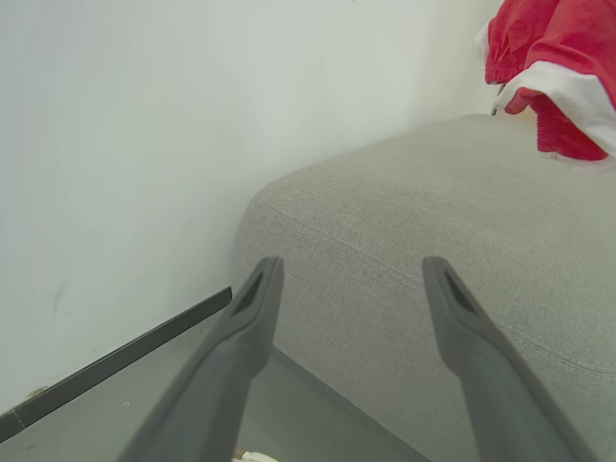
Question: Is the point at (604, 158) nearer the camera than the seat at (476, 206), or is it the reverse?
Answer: the point at (604, 158)

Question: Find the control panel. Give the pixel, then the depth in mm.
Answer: no control panel visible

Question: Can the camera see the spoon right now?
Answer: no

